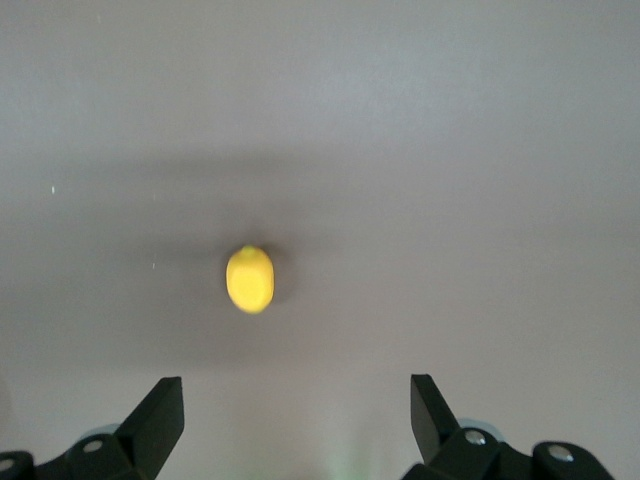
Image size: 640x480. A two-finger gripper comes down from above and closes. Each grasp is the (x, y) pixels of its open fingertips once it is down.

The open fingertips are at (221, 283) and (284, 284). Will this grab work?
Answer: Yes

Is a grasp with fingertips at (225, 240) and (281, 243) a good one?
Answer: No

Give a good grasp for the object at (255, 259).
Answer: [[221, 276], [282, 276]]

